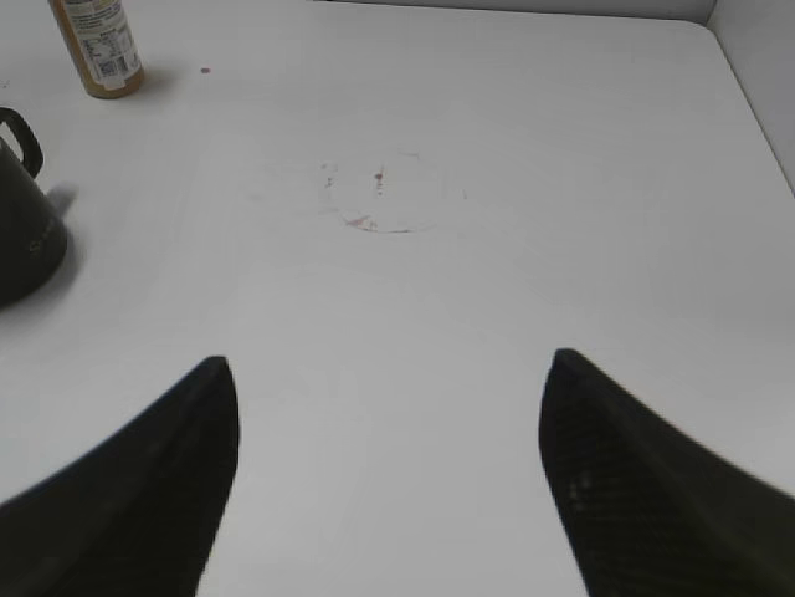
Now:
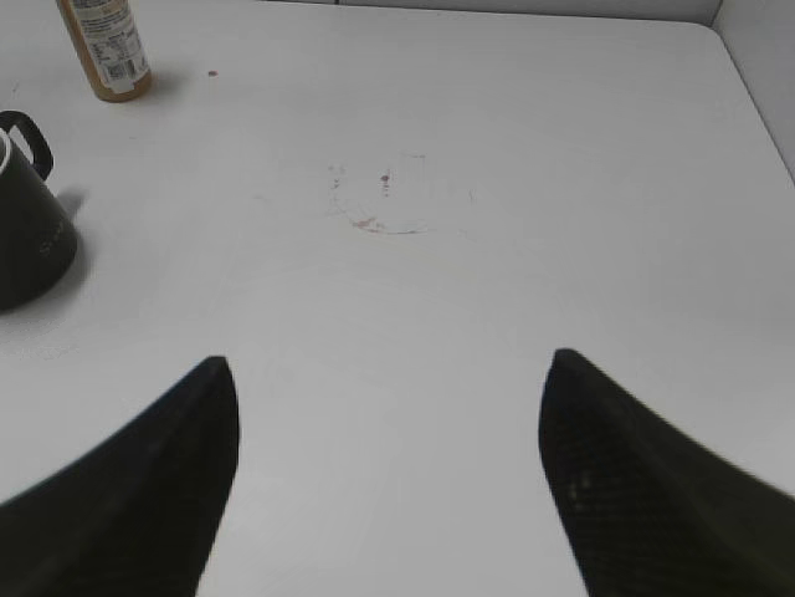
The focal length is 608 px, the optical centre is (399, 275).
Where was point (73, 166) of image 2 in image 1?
[64, 163]
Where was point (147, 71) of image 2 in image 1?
[139, 68]
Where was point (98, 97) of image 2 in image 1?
[89, 94]
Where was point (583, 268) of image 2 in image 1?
[577, 267]
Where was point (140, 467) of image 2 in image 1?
on the gripper
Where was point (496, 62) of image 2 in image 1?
[490, 61]
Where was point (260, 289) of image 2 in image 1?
[252, 288]
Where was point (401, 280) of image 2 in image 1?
[395, 279]
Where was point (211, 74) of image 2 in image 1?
[204, 71]
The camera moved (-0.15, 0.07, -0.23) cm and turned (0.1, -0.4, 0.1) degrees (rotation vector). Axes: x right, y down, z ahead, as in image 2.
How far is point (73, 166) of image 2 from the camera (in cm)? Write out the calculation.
Same point in image 1: (64, 163)
Lens distortion: small
Corrected for the turn = (64, 163) rotated by (-0.1, 0.4, -0.1) degrees = (69, 165)
Shift in x = 69 - 73 = -4 px, too small to triangulate
Depth by eye ≈ 47.1 cm
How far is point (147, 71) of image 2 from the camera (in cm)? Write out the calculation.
Same point in image 1: (139, 68)
Lens distortion: small
Corrected for the turn = (139, 68) rotated by (-0.1, 0.4, -0.1) degrees = (144, 70)
Shift in x = 144 - 147 = -3 px, too small to triangulate
Depth by eye ≈ 52.7 cm
